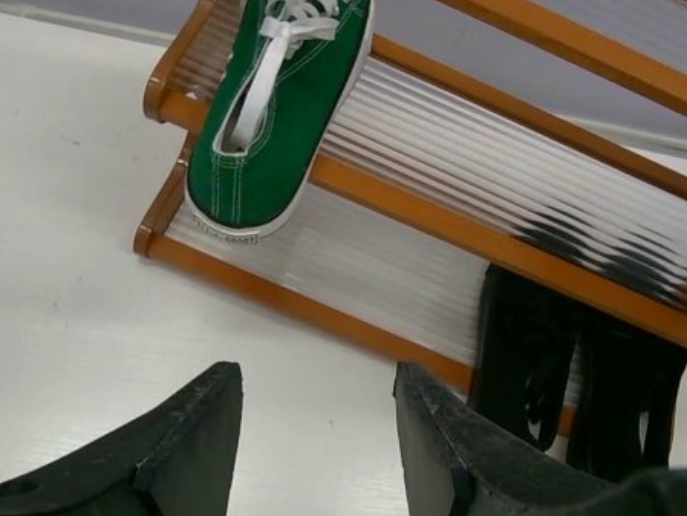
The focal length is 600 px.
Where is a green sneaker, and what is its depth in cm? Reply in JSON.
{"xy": [283, 25], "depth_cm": 32.4}
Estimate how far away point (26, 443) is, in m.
0.44
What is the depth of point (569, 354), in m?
0.48
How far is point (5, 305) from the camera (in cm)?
47.8
